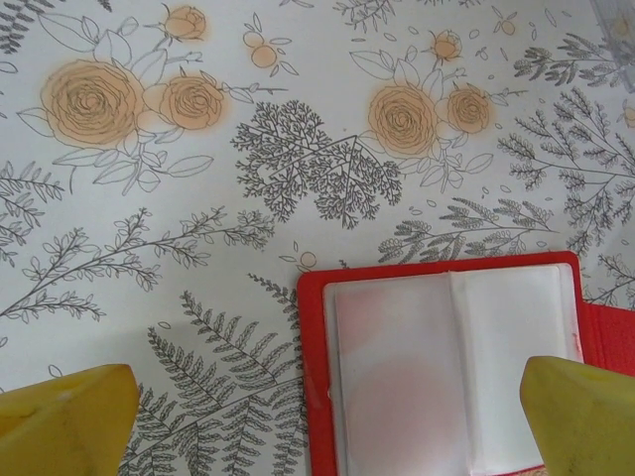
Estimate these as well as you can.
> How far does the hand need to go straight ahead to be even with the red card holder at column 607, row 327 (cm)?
Roughly 9.7 centimetres ahead of the tips.
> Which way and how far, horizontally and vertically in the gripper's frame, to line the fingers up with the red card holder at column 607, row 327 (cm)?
You'd move 15.3 centimetres to the right and 6.2 centimetres down.
